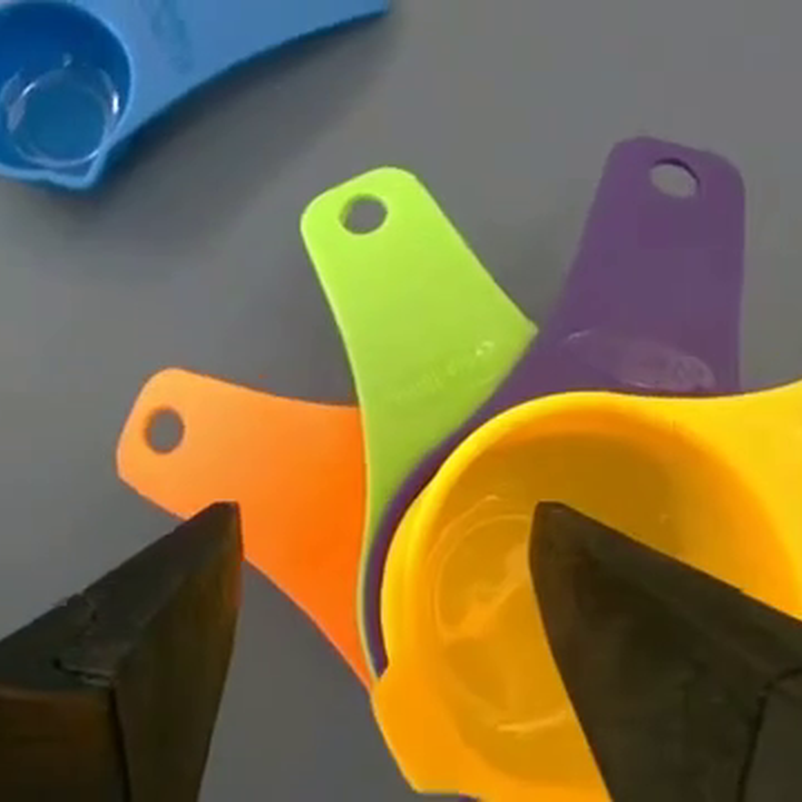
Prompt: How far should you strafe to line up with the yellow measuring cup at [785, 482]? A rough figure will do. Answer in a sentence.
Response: Measured left/right from the fingertips, the yellow measuring cup at [785, 482] sits 6 centimeters to the right.

